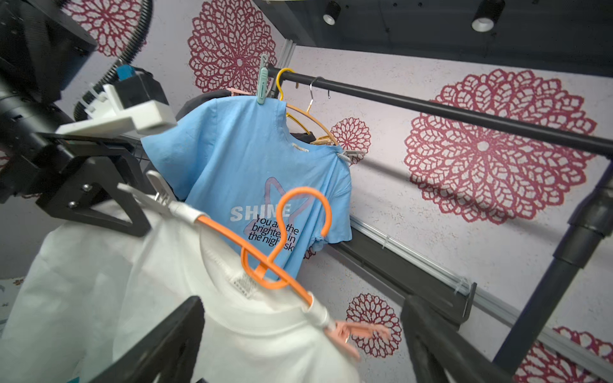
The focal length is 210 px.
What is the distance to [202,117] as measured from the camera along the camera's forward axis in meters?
0.377

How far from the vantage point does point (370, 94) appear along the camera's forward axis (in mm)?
400

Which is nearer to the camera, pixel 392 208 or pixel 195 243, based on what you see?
pixel 195 243

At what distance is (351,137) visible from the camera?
756mm

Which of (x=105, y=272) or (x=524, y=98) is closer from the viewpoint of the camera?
(x=105, y=272)

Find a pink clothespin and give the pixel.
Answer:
(358, 332)

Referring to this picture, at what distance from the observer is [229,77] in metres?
0.788

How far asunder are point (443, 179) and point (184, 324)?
2.247 feet

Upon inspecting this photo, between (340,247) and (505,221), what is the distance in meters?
0.419

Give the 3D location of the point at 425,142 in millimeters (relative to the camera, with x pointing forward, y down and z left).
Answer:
(633, -125, -360)

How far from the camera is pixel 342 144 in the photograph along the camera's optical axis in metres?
0.772

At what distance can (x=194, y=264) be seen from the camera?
0.758 ft

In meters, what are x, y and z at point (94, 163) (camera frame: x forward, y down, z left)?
(0.191, -0.020, 0.187)

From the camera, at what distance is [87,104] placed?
0.207 meters

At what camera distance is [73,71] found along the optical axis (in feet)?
0.665

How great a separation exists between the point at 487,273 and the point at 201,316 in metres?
0.701

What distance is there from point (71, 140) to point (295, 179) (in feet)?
1.202

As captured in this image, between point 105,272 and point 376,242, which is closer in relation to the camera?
point 105,272
